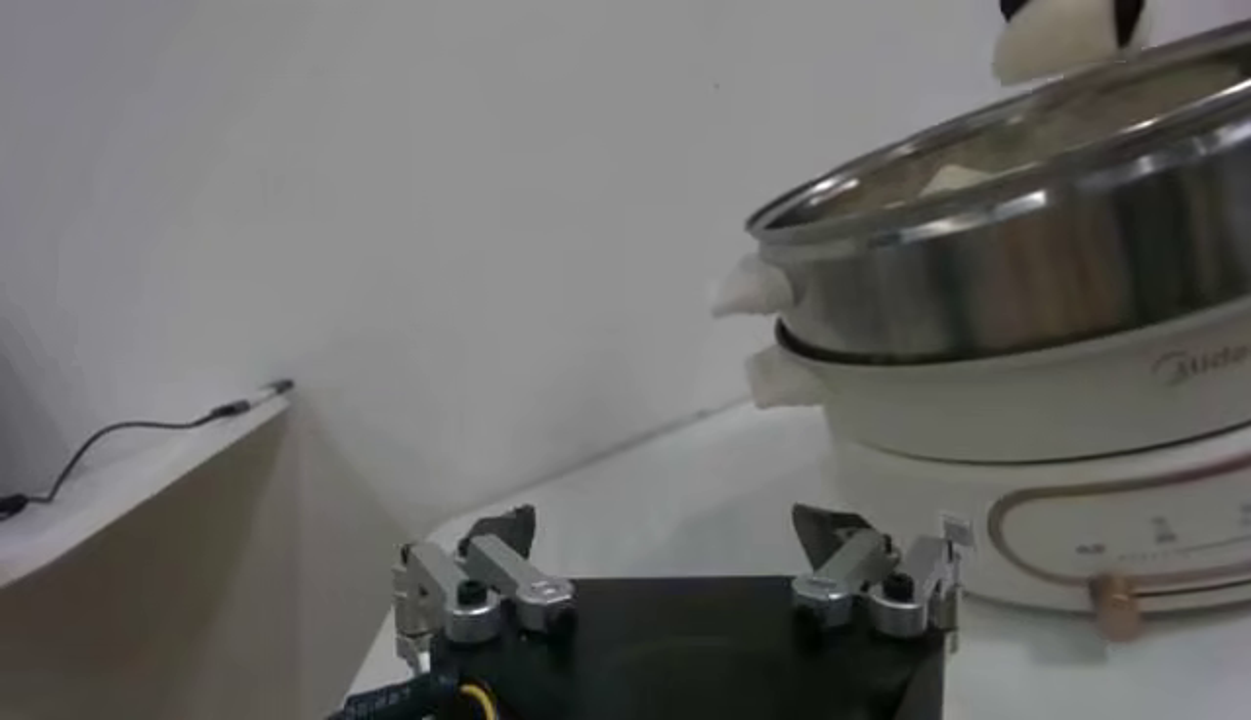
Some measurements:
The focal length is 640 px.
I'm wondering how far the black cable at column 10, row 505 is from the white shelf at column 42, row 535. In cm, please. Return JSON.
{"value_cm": 24.9}
